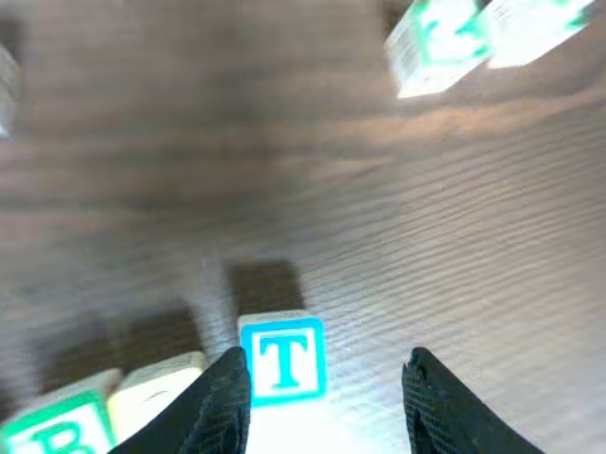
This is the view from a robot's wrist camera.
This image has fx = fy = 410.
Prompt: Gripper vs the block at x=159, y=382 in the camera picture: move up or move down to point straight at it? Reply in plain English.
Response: Down, in its own frame.

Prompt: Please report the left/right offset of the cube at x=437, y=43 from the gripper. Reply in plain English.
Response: 5.0 centimetres to the right to line up with the cube at x=437, y=43.

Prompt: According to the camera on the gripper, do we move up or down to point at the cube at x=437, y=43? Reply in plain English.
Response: Should be up.

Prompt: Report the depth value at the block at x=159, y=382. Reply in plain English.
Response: I'd say 13.7 centimetres.

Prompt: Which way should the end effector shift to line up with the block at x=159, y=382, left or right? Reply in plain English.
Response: Confirmed: left.

